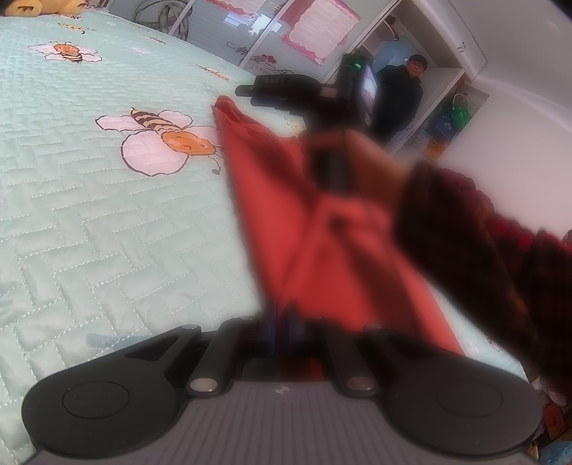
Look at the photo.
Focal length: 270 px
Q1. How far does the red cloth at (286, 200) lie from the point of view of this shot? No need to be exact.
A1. 10in

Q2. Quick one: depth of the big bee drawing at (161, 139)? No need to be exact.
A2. 9in

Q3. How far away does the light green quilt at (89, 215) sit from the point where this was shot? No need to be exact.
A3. 5in

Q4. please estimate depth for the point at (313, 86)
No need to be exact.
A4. 10in

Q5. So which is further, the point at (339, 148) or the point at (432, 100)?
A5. the point at (432, 100)

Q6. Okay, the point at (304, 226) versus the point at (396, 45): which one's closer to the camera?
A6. the point at (304, 226)

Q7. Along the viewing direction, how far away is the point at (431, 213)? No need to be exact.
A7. 9in

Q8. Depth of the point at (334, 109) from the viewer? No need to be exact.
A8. 10in

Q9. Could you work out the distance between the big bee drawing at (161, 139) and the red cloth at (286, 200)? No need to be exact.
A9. 6in

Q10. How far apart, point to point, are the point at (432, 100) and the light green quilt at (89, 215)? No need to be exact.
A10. 117in

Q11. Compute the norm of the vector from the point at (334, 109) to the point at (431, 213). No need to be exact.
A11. 6in

